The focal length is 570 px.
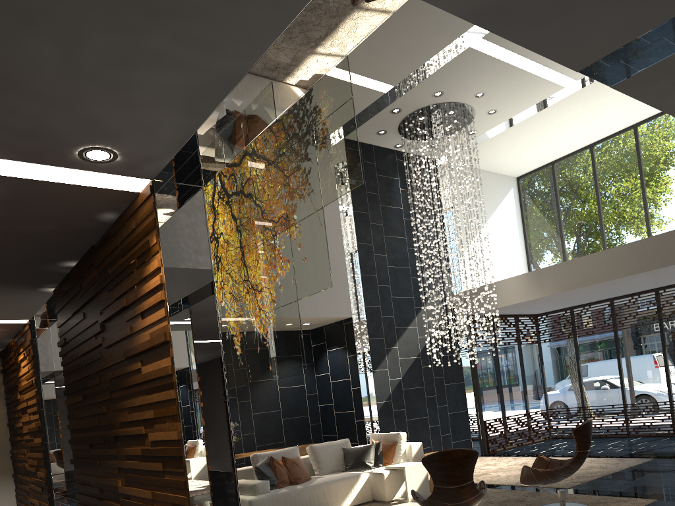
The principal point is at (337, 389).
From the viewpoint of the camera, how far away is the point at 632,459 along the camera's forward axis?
28.1 feet

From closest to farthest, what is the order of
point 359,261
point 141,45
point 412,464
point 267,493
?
point 141,45
point 267,493
point 412,464
point 359,261

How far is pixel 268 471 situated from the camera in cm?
700

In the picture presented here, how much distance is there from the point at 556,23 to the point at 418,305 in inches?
331

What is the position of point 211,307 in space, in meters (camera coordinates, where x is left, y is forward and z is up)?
(0.75, 3.39, 0.49)

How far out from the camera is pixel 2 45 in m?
1.99

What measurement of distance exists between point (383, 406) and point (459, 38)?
18.1 ft

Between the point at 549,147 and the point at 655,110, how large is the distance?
1.87 metres

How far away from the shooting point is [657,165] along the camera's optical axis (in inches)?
413

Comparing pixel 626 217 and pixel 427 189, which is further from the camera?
pixel 626 217

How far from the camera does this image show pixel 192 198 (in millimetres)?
3376

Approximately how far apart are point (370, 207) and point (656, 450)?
6312mm

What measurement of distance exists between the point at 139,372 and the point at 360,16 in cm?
246

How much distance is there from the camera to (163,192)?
3.27 meters

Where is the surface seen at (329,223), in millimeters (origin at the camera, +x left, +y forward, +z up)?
(127, 9524, 2780)

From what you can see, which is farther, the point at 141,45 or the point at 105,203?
the point at 105,203

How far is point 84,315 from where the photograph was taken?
466cm

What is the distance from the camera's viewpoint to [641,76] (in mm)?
2729

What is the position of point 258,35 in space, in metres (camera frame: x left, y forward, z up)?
(0.29, 2.10, 1.31)

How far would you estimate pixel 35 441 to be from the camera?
23.1 feet

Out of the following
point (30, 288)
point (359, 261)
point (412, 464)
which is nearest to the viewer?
point (30, 288)

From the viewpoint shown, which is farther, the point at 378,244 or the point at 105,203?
the point at 378,244

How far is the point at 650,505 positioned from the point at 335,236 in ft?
20.5
